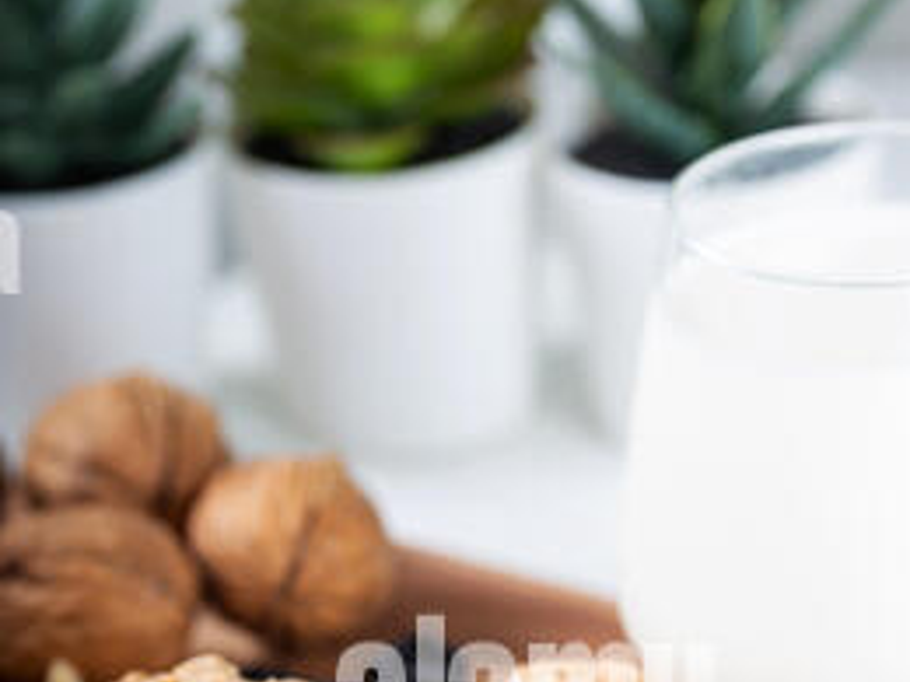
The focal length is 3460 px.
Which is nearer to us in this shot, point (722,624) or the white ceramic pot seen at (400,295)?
point (722,624)
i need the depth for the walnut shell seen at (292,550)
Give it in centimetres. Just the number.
65.9
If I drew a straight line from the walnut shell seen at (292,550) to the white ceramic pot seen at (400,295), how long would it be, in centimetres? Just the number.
11.7
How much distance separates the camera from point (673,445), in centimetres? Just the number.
59.0
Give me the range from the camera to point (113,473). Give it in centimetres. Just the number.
67.7
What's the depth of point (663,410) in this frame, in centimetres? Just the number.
59.1
